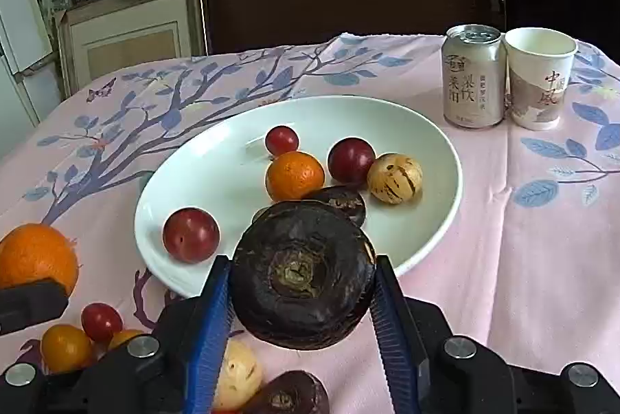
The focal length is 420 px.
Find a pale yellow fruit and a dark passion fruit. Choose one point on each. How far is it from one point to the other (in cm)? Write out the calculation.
Pale yellow fruit: pixel (241, 373), depth ≈ 19.9 cm
Dark passion fruit: pixel (302, 264), depth ≈ 11.0 cm
Offset in the image plane ≈ 8.9 cm
Depth offset = 19.9 − 11.0 = 8.9 cm
Straight-line distance = √(offset in the image plane² + depth offset²) = √(8.9² + 8.9²) = 12.6 cm
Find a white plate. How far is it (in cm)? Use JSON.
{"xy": [218, 171], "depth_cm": 39.4}
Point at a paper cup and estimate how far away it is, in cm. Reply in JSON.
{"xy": [546, 62], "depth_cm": 31.5}
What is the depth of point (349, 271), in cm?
10.9
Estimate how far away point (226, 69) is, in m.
0.603
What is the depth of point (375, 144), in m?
0.384
